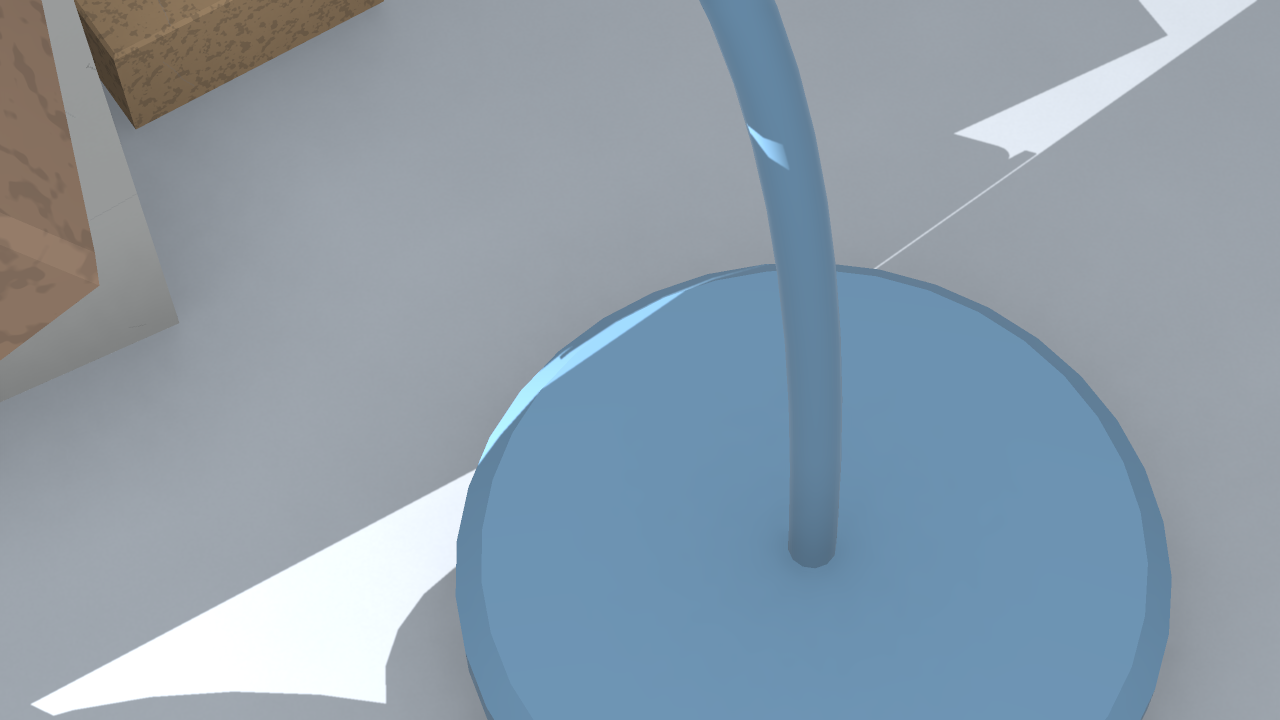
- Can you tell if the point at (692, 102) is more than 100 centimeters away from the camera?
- No.
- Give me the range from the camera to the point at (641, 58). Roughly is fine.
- Roughly 53 centimeters.
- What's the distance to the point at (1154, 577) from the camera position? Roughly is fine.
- Roughly 44 centimeters.
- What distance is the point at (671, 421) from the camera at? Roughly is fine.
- Roughly 46 centimeters.
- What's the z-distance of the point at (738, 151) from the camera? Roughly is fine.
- Roughly 52 centimeters.
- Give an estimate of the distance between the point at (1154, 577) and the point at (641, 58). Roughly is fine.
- Roughly 16 centimeters.
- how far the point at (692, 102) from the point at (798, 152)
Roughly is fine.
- Roughly 19 centimeters.
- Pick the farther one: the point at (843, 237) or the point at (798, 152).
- The point at (843, 237).
